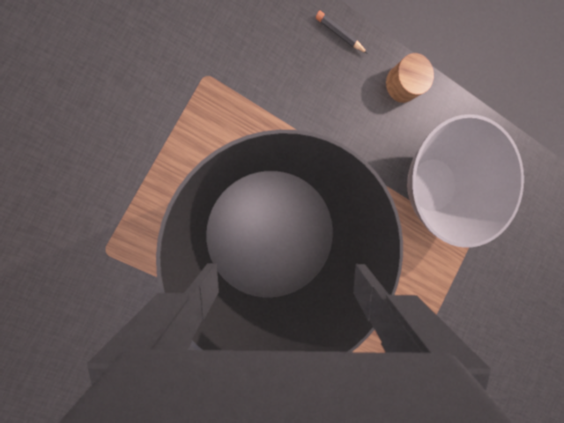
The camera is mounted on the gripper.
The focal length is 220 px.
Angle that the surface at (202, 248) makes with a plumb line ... 13°
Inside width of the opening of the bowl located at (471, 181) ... 169 mm
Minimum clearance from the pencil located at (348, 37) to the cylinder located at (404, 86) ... 43 mm
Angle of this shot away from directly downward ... 10°
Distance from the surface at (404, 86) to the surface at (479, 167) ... 174 mm
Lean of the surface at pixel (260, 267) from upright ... 90°
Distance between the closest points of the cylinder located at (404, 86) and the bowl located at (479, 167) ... 58 mm
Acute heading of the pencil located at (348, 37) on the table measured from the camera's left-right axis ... 30°
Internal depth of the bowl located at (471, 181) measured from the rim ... 59 mm
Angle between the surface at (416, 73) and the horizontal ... 0°
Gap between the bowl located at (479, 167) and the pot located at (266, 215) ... 81 mm
